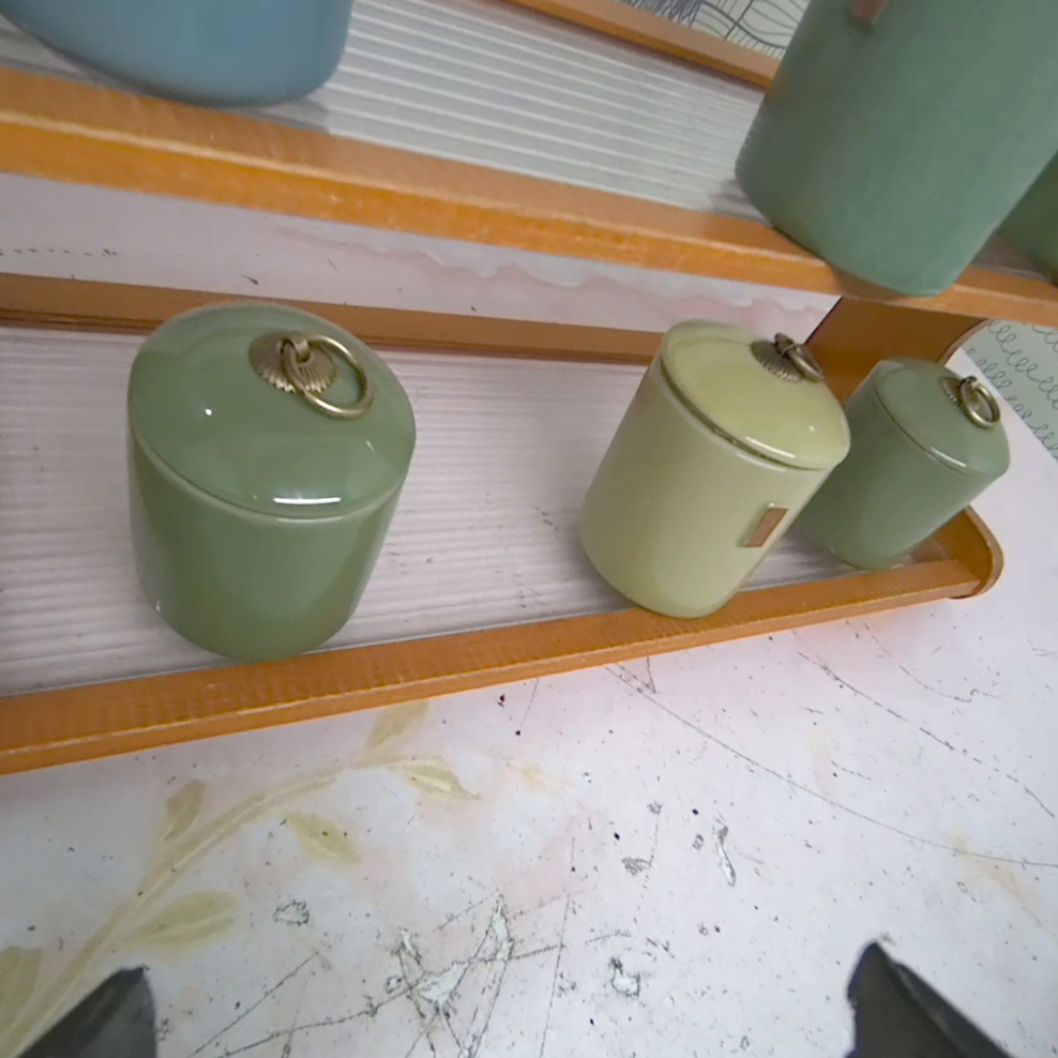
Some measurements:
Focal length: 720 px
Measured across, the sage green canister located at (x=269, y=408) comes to 6.8 cm.
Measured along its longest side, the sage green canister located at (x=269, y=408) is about 9.6 cm.
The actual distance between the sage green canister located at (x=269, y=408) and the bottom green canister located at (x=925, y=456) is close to 28.7 cm.
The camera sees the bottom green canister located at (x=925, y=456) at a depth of 32.5 cm.
